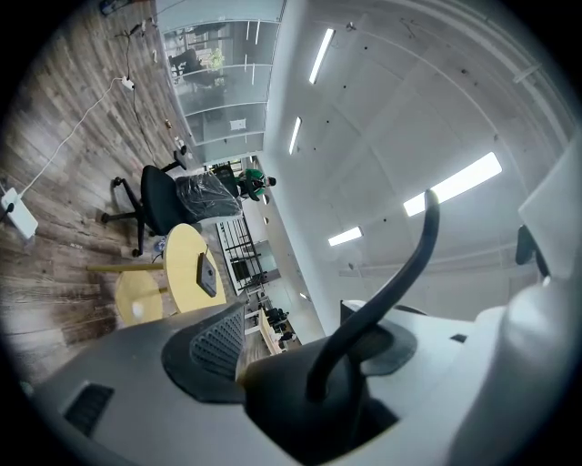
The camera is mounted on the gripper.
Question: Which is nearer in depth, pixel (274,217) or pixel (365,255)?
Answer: pixel (365,255)

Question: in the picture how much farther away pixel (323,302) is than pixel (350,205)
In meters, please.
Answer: 0.6

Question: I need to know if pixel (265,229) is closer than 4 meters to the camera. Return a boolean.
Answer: false

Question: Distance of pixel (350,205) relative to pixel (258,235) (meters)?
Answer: 3.8

